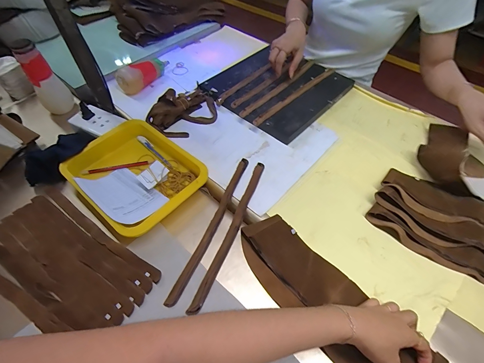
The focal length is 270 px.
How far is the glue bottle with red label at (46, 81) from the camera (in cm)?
64.6
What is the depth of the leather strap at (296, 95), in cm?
68.5
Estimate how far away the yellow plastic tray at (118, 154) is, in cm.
53.9
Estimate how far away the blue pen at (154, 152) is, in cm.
59.5
